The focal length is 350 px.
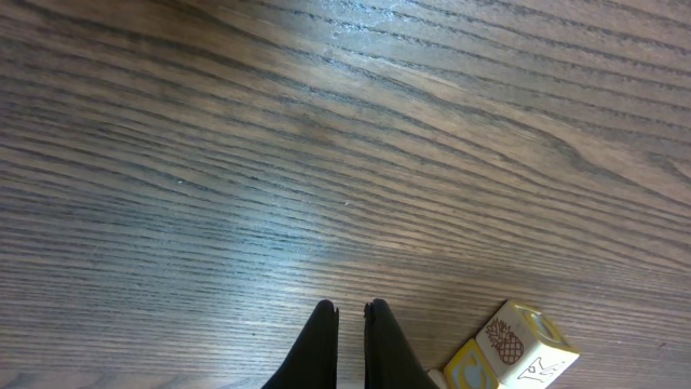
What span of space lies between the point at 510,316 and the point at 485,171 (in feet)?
0.28

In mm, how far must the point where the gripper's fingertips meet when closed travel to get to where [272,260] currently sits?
60

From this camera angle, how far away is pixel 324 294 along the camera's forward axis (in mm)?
161

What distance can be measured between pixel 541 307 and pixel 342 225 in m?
0.13

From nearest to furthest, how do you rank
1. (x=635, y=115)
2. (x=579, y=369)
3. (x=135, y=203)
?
(x=135, y=203)
(x=635, y=115)
(x=579, y=369)

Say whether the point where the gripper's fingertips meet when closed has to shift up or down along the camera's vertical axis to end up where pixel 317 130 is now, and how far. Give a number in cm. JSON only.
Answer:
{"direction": "up", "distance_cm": 5.7}

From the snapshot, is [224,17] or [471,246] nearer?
[224,17]

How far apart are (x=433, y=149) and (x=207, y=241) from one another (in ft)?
0.31

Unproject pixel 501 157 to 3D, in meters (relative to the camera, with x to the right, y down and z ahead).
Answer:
(0.063, -0.016, 0.144)

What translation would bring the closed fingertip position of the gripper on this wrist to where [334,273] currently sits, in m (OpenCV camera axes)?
(-0.005, 0.001, 0.061)

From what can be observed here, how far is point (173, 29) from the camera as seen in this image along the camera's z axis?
0.10 meters

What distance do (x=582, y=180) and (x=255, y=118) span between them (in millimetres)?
145

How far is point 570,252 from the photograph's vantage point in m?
0.18

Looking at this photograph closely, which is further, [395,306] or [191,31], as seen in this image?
[395,306]

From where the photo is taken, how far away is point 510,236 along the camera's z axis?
0.17 m

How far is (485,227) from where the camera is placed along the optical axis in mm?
160

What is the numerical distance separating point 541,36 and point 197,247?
149 millimetres

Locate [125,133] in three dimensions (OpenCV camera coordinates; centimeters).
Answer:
(-7.1, -2.0, 11.2)

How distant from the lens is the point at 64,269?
0.13 m

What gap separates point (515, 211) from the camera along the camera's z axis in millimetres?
159

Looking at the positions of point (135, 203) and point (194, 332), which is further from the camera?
point (194, 332)

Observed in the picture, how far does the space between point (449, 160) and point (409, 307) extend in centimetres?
8.0

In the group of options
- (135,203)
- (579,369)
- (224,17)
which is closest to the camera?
(224,17)

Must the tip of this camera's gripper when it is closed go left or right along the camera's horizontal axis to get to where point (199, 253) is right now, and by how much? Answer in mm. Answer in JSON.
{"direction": "left", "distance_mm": 58}

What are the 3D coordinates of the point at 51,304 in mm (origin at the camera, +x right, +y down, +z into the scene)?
(-116, 43, 136)

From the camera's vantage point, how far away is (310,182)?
5.23 inches

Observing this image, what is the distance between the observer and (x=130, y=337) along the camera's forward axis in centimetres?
15.2
